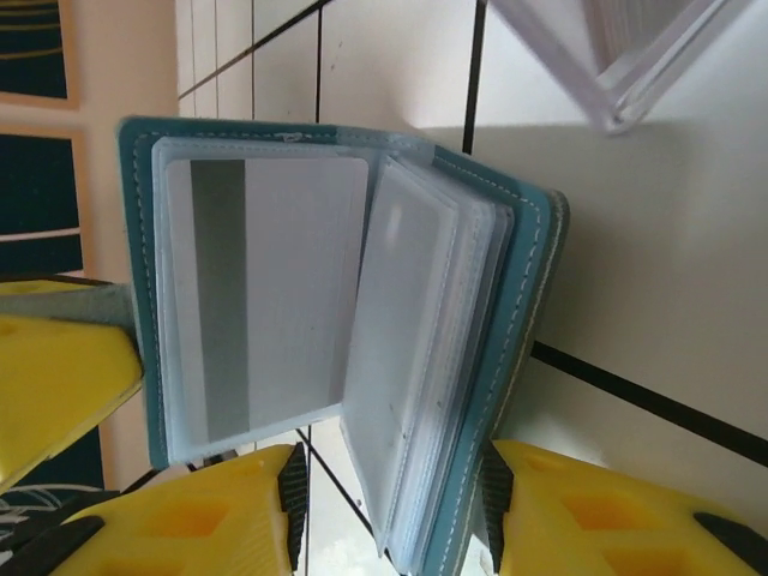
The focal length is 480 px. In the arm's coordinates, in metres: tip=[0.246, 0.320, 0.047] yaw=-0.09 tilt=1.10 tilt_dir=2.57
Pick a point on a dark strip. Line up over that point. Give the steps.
Dark strip: at (729, 437)
Going straight down, the gripper lands at: (445, 454)
Gap right in the image ≈ 0.042 m
Gap up in the image ≈ 0.012 m
Image right, in the arm's axes = (cos(yaw), sin(yaw)) = (cos(-0.09), sin(-0.09)) = (0.996, -0.090)
Image up, in the arm's axes = (-sin(yaw), cos(yaw)) = (0.090, 0.996)
Move = gap right * image right + gap up * image up = 0.042 * (0.996, -0.090) + 0.012 * (0.090, 0.996) = (0.043, 0.008) m
Target = tip + move = (0.246, 0.320) + (0.043, 0.008) = (0.289, 0.328) m
Length of the move = sqrt(0.043^2 + 0.008^2) = 0.044 m
Lined up before moving (within 0.02 m)? 0.044 >= 0.02, so no
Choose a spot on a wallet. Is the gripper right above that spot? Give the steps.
Wallet: at (355, 275)
Going straight down, the gripper lands at: (445, 454)
Gap right in the image ≈ -0.039 m
Gap up in the image ≈ 0.039 m
Image right, in the arm's axes = (cos(yaw), sin(yaw)) = (cos(-0.09), sin(-0.09)) = (0.996, -0.090)
Image up, in the arm's axes = (-sin(yaw), cos(yaw)) = (0.090, 0.996)
Move = gap right * image right + gap up * image up = -0.039 * (0.996, -0.090) + 0.039 * (0.090, 0.996) = (-0.035, 0.042) m
Target = tip + move = (0.246, 0.320) + (-0.035, 0.042) = (0.211, 0.362) m
Length of the move = sqrt((-0.035)^2 + 0.042^2) = 0.055 m
Lined up (within 0.02 m)? 0.055 >= 0.02, so no
